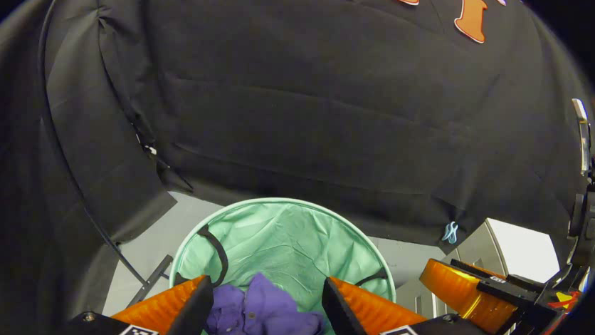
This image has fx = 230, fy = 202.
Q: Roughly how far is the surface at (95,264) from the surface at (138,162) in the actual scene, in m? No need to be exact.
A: 0.46 m
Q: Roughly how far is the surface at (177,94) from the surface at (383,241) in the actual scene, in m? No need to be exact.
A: 1.10 m
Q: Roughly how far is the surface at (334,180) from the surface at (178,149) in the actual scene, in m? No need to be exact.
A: 0.57 m
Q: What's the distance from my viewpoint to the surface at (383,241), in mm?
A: 990 mm
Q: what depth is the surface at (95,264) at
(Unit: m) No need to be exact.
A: 0.49 m
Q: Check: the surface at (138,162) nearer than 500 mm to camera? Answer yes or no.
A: no
